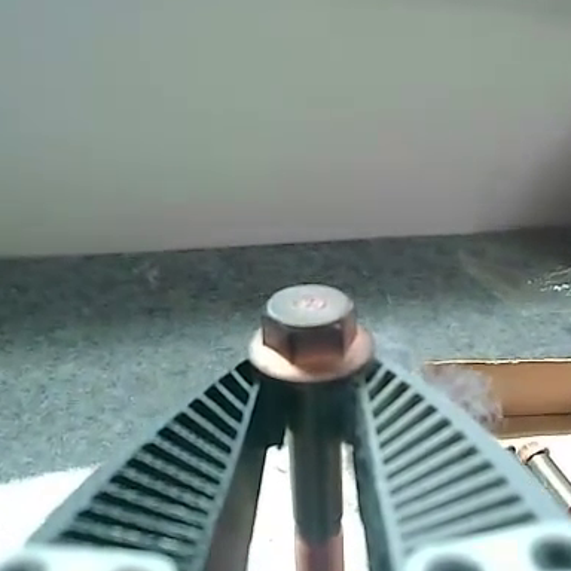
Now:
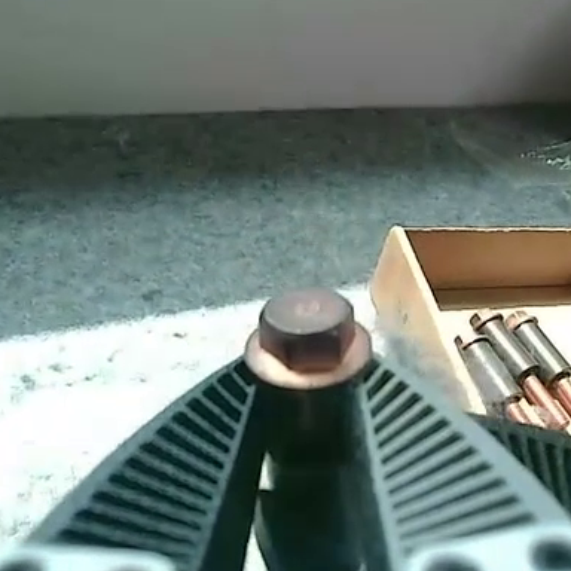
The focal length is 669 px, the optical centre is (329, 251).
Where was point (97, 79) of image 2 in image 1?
[130, 221]
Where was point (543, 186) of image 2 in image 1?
[551, 313]
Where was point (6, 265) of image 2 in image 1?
[41, 401]
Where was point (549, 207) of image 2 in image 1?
[558, 332]
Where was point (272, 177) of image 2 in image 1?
hidden
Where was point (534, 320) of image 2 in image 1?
[546, 451]
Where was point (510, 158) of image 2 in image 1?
[518, 284]
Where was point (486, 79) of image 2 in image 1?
[492, 209]
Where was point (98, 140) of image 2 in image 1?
[130, 277]
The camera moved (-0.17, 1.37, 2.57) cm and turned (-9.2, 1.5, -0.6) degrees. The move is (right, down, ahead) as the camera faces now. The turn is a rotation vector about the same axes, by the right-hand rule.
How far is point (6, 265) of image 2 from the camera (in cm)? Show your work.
Match in image 1: (41, 401)
Lens distortion: small
Corrected for the turn = (41, 401) rotated by (9.2, -1.5, 0.6) degrees = (26, 289)
Shift in y = 289 - 265 = 24 px
Pixels from centre = 289 - 251 = 38 px
Depth = (focal length * move down - pixels from centre * move ahead) / shift = (669 * 1.37 - 38 * 2.57) / 24 = (916.53 - 97.66) / 24 = 818.87 / 24 = 34.1 cm
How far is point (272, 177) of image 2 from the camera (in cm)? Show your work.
Match in image 1: hidden, so can't triangulate
Depth ≈ 44.9 cm
